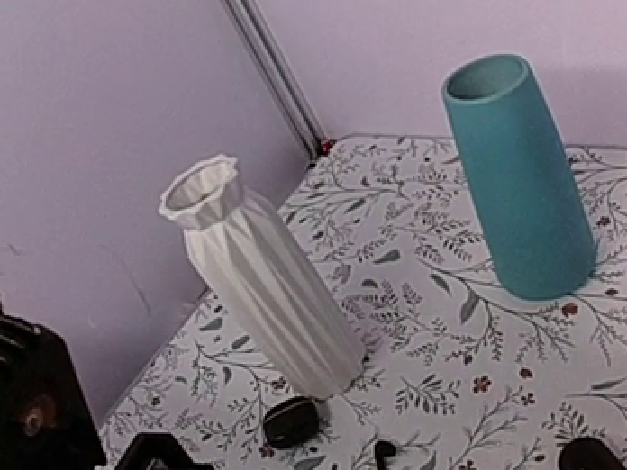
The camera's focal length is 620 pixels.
Which direction, left or right, would you tug the teal vase to get it farther from the middle of the image?

right

Of the two upright gridlines in a rule-of-thirds overlay, which one, right or left, is closer to the teal vase?

right

